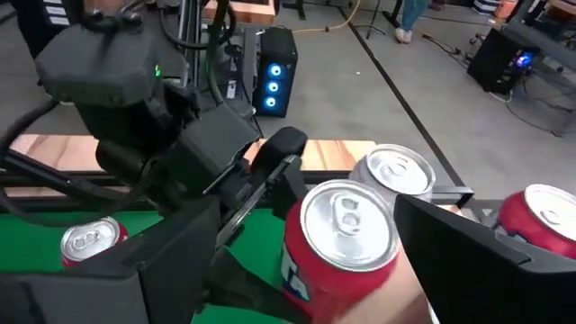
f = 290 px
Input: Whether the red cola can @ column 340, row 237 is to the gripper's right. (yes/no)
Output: yes
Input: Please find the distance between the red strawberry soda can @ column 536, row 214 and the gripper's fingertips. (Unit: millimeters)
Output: 202 mm
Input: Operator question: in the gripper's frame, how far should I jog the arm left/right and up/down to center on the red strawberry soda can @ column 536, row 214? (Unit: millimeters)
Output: right by 173 mm; down by 57 mm
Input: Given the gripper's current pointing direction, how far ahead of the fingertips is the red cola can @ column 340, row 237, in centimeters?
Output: 2.7 cm
